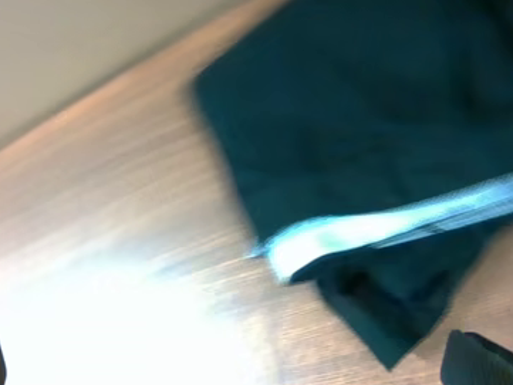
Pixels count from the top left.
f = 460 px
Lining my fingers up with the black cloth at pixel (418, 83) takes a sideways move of 116 mm to the right.
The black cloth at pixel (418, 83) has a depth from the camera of 291 mm.
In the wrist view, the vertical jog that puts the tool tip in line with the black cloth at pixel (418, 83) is 8 mm up.
